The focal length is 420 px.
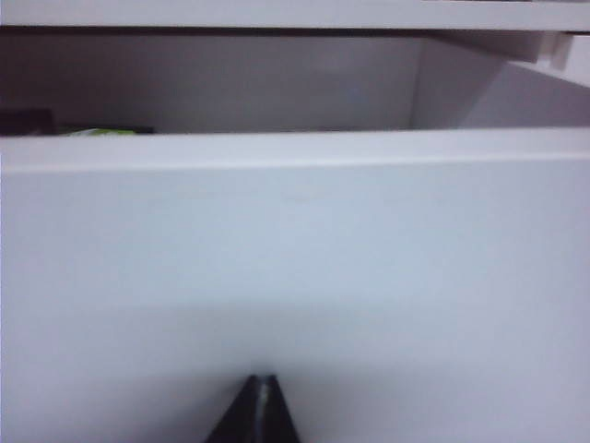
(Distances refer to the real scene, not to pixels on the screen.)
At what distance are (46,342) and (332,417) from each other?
0.069 m

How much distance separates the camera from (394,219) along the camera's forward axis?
0.083 meters

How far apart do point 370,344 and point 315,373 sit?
0.015m

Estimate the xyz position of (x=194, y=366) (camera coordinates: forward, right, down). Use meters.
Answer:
(0.095, -0.024, 0.033)

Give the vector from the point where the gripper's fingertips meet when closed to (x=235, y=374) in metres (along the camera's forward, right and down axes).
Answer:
(0.002, -0.006, -0.003)

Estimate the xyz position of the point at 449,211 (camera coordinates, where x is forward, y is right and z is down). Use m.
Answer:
(0.084, 0.029, -0.002)

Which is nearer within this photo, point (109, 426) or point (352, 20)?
point (109, 426)

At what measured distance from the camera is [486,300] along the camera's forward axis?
9.5 cm

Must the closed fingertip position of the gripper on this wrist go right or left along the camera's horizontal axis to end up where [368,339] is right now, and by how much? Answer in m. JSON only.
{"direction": "right", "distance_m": 0.024}

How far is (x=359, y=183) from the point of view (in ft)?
0.260

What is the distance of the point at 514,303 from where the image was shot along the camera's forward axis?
0.097 meters

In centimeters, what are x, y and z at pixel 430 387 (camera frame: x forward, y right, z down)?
(10.6, 3.2, 4.2)

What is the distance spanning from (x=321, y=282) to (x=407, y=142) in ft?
0.112

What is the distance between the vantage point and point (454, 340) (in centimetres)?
10.0

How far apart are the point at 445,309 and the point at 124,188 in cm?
7.2

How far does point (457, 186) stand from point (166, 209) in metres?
0.056

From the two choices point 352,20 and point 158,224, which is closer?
point 158,224

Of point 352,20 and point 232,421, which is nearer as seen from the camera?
point 232,421

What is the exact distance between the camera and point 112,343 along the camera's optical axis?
0.295 ft

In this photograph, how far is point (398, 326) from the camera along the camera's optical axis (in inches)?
3.79

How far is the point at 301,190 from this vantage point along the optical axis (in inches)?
3.09

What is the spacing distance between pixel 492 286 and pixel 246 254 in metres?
0.055

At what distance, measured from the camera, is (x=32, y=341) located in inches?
3.46

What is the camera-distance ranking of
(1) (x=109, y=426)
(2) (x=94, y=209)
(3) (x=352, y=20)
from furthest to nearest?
(3) (x=352, y=20), (1) (x=109, y=426), (2) (x=94, y=209)

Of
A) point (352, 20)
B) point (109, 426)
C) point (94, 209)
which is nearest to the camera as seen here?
point (94, 209)

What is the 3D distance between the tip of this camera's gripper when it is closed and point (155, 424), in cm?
2.9
